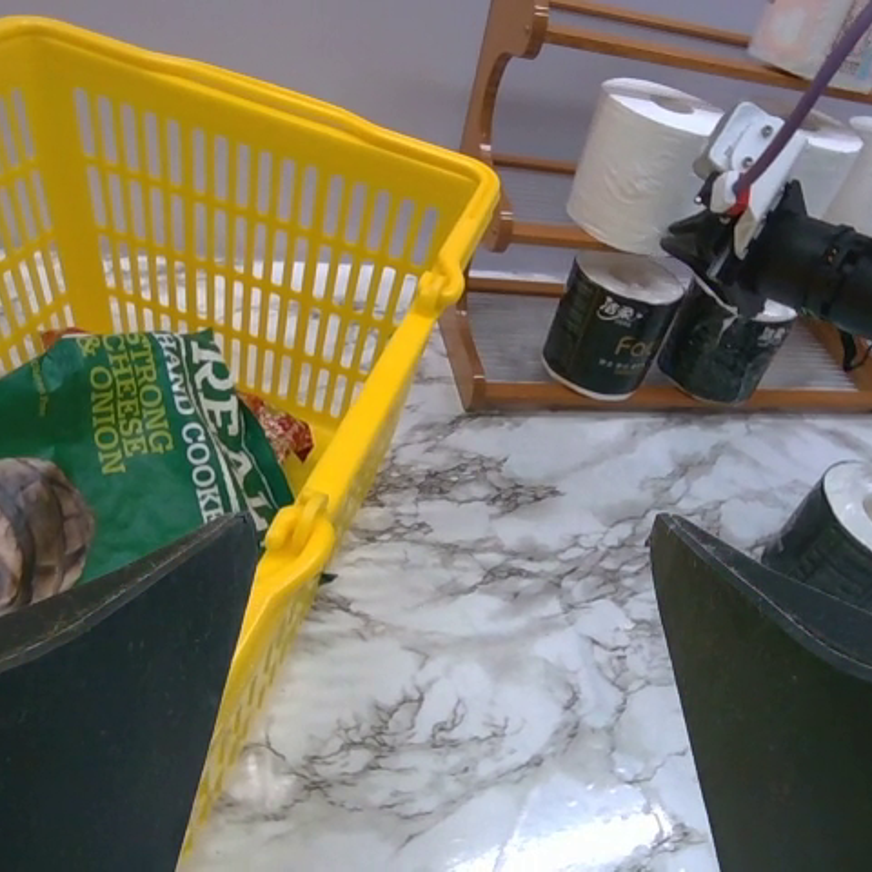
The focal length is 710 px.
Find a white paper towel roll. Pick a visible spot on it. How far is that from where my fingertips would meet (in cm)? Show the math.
Where the fingertips would meet: pixel (450, 534), depth ≈ 14.9 cm
White paper towel roll: pixel (634, 182), depth ≈ 54.2 cm
Forward = object depth - fingertip depth = 54.2 - 14.9 = 39.3 cm
Right of the fingertips ≈ 12.4 cm
Down from the fingertips ≈ -21.9 cm
Straight-line distance = √(forward² + right² + down²) = √(39.3² + 12.4² + (-21.9)²) = 46.7 cm
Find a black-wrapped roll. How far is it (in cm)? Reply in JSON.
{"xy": [865, 540], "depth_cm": 48.6}
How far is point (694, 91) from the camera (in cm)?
61.4
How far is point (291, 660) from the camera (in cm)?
44.3
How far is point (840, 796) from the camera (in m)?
0.073
